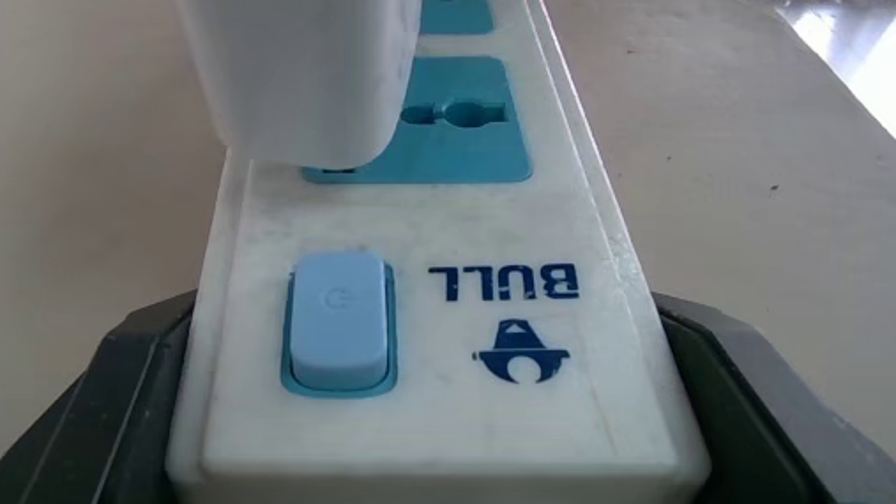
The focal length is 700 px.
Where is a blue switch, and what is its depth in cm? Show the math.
Location: (338, 294)
Edges: (290, 321), (387, 321)
Span in pixels = 387 - 290 = 97 px
Actual span ≈ 1.1 cm
Depth = focal length · actual span / span in pixels = 700 · 1.1 / 97 = 7.9 cm
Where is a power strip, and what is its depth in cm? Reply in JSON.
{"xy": [495, 457], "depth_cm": 7.2}
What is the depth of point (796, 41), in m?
0.191
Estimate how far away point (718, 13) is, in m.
0.202
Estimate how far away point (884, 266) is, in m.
0.135
